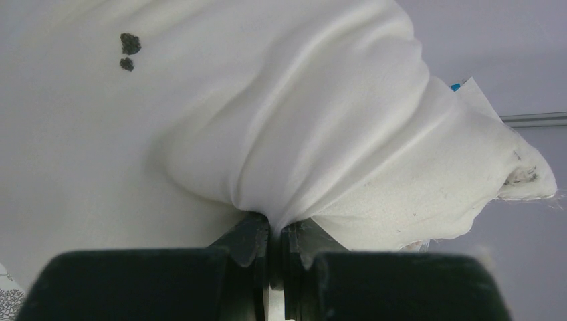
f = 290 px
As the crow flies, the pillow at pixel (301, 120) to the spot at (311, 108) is 7 mm.
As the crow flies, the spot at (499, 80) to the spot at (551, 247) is 427 mm.
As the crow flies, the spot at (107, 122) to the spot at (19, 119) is 43 mm.
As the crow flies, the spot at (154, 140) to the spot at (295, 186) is 71 mm.
